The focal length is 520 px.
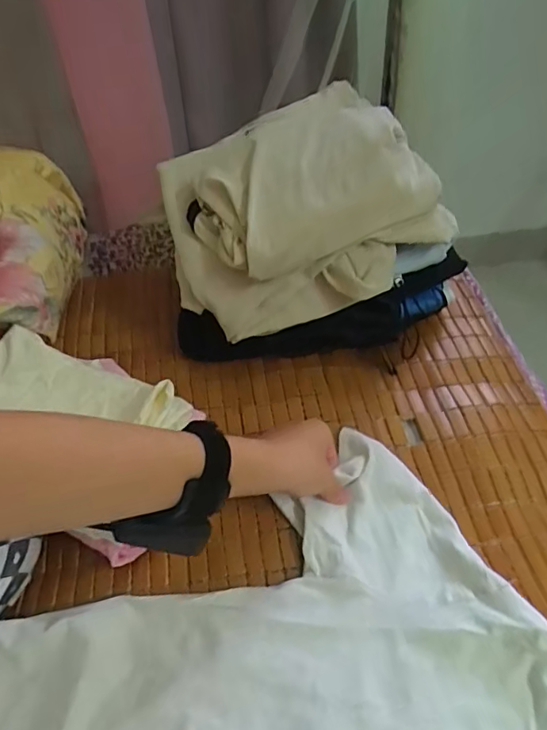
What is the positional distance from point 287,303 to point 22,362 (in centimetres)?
26.8

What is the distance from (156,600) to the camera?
426 millimetres

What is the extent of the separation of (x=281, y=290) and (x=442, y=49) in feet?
1.964

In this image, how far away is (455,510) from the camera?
1.609 ft

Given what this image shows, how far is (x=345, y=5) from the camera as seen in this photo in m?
0.753

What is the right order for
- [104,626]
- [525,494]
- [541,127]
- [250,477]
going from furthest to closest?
[541,127], [525,494], [104,626], [250,477]

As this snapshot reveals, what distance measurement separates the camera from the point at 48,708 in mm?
384

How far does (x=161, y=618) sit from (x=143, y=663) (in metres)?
0.033

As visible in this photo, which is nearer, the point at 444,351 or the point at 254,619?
the point at 254,619

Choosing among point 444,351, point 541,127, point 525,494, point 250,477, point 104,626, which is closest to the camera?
point 250,477

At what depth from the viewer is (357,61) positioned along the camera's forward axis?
80.6cm

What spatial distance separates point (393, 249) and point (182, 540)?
327 millimetres

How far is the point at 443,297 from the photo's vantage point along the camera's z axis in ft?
2.021

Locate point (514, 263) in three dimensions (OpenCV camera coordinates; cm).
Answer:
(64.9, -27.2, 140.8)

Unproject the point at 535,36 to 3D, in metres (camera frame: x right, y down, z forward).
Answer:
(0.455, -0.571, 0.910)

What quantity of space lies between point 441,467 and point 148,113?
0.605m

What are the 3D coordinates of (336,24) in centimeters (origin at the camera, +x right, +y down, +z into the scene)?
(9.2, -50.0, 76.9)

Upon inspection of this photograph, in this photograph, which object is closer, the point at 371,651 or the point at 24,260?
the point at 371,651

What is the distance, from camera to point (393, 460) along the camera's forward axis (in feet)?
1.631

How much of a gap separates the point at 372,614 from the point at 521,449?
0.751 ft

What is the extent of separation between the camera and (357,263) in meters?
0.500

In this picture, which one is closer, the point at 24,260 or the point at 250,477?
the point at 250,477

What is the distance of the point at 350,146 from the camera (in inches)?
20.09
